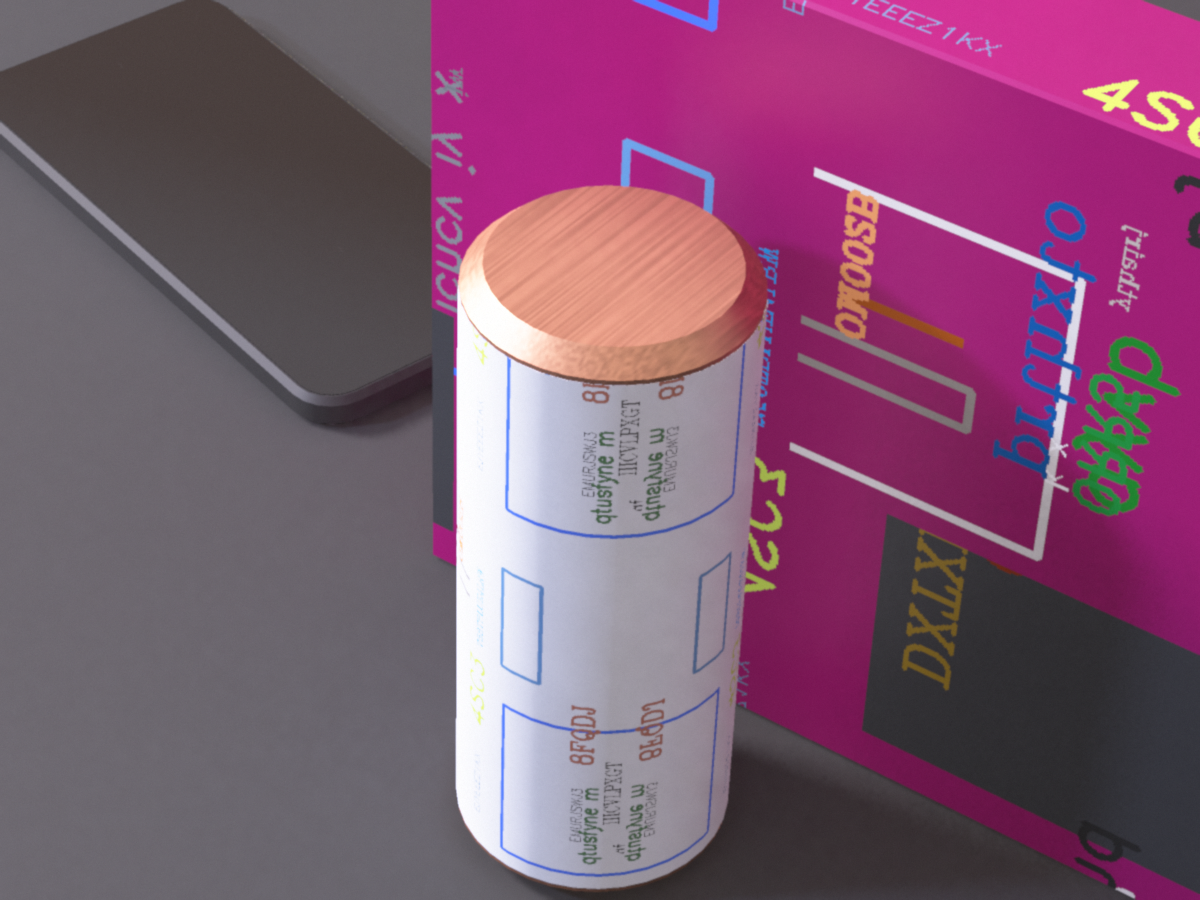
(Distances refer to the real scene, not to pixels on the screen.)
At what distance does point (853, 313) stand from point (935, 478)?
0.116 ft

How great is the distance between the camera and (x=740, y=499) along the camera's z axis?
585 mm

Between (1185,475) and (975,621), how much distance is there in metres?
0.065

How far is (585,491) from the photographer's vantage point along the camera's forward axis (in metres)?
0.566

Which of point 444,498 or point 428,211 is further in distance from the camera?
point 428,211

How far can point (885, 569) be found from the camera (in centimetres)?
62.9

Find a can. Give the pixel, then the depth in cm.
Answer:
(603,530), 57.1 cm

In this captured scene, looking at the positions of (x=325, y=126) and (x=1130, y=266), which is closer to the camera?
(x=1130, y=266)

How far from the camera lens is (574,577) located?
579mm

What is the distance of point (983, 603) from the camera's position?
2.029 ft

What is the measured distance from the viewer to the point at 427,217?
784mm

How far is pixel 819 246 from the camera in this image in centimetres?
59.3

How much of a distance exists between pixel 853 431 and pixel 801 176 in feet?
0.176

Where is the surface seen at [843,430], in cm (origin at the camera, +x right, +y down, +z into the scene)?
(4.5, -0.4, 61.5)

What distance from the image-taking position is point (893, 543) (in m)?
0.623

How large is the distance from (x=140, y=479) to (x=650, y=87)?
182 mm

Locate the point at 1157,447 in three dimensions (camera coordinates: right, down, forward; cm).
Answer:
(9.6, 0.0, 57.3)
